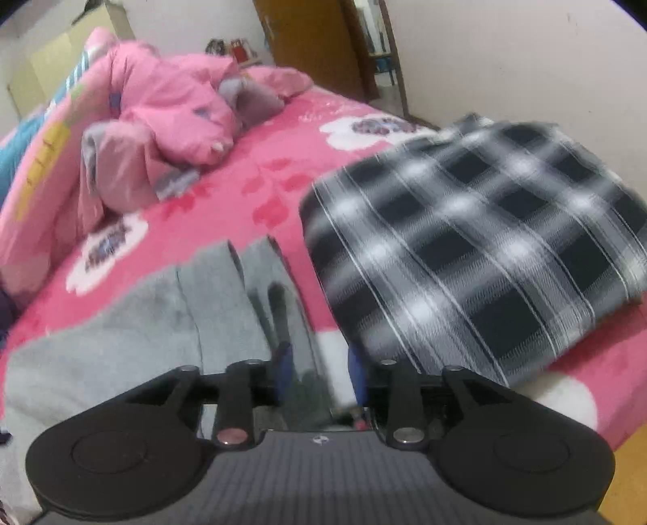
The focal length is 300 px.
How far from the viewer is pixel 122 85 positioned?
549 millimetres

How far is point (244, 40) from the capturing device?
1.663 meters

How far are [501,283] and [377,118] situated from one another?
533 millimetres

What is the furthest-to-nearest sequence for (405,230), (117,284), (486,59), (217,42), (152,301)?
(217,42), (486,59), (117,284), (152,301), (405,230)

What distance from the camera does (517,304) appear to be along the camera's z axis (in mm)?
129

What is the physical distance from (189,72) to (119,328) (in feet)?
2.216

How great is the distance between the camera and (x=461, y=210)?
0.180 metres

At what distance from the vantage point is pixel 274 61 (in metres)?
1.726

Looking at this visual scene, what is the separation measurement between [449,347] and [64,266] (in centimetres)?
78.7

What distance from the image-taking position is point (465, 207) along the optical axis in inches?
7.09

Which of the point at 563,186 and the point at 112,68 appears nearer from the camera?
the point at 563,186

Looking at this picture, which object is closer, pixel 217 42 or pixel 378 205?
pixel 378 205

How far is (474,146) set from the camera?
21.5 centimetres

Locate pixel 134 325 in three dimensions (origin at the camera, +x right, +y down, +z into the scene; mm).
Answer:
(-174, 46, 237)

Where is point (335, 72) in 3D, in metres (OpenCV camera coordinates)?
(0.106, -1.634, 2.006)

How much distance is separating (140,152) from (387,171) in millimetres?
501

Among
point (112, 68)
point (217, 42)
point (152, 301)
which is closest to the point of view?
point (152, 301)

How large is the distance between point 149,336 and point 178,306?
0.135 feet

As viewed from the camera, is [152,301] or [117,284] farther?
[117,284]

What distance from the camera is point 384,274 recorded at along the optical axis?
0.178 meters

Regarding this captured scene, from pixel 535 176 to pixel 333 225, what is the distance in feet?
0.528

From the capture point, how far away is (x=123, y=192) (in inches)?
20.59
